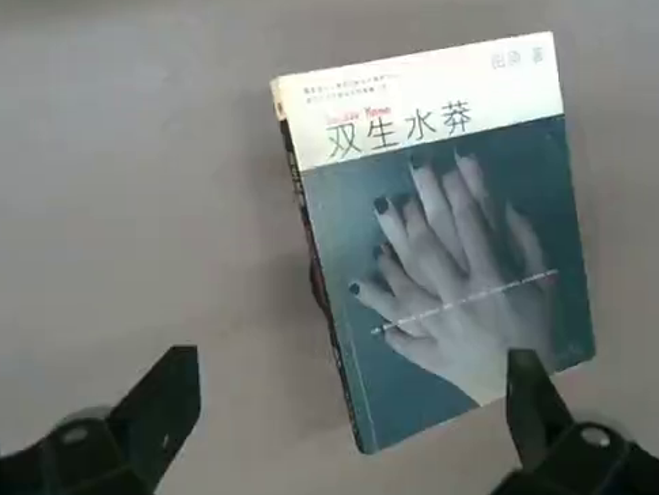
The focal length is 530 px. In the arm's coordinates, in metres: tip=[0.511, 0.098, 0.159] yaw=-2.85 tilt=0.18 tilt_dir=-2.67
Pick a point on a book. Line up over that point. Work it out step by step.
Book: at (435, 234)
Where the gripper would land: (331, 258)
Offset right in the picture ~ 0.061 m
Offset up in the picture ~ 0.009 m
Picture right, in the arm's axes = (cos(yaw), sin(yaw)) = (cos(-2.85), sin(-2.85)) = (-0.958, -0.287)
Picture up, in the arm's axes = (-sin(yaw), cos(yaw)) = (0.287, -0.958)
Move = offset right * picture right + offset up * picture up = 0.061 * (-0.958, -0.287) + 0.009 * (0.287, -0.958) = (-0.056, -0.026) m
Goal = tip + move = (0.511, 0.098) + (-0.056, -0.026) = (0.455, 0.072) m
Length of the move = sqrt((-0.056)**2 + (-0.026)**2) = 0.062 m
Already lined up (within 0.02 m)? 0.062 >= 0.02, so no
